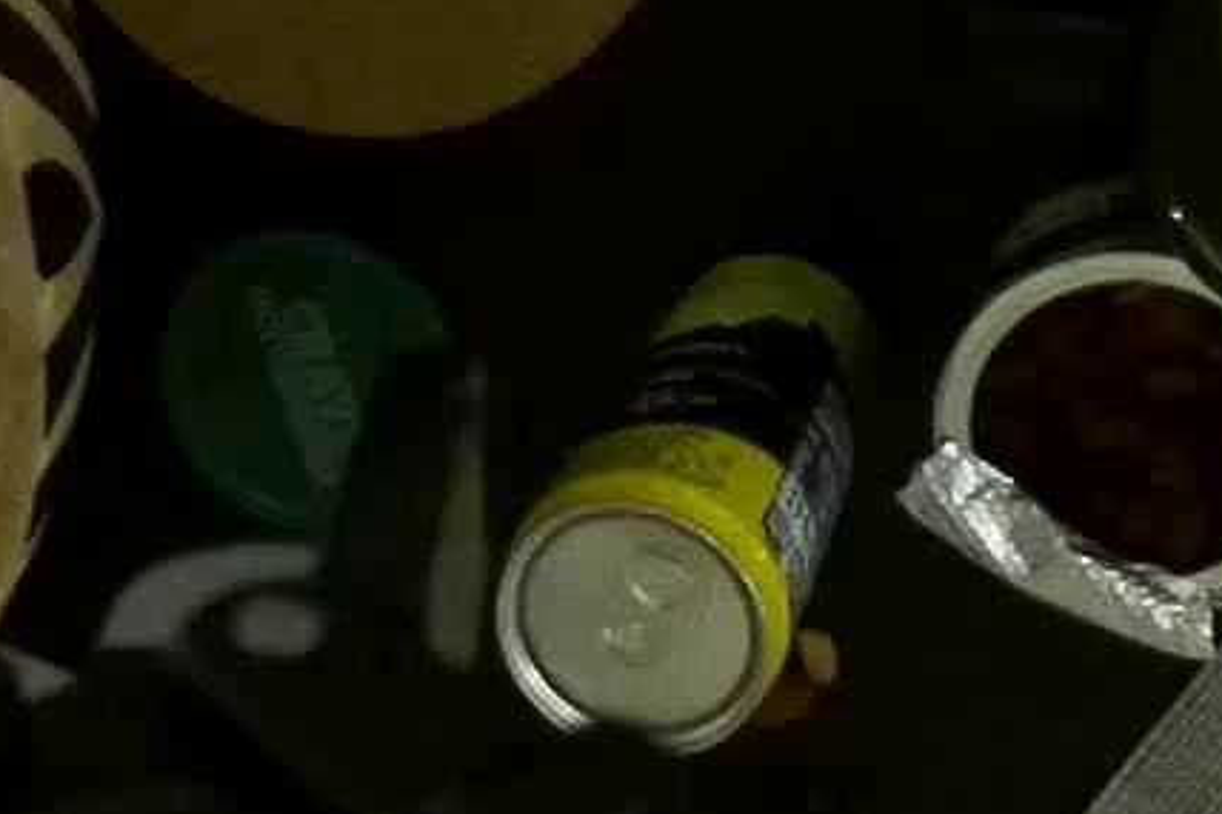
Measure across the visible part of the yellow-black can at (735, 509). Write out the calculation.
Real size ≈ 5.8 cm
Edges: (566, 458), (831, 539)
Size in the image = √((831 - 566)² + (539 - 458)²) = 277 px
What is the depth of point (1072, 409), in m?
0.465
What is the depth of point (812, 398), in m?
0.458
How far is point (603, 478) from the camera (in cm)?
39.8
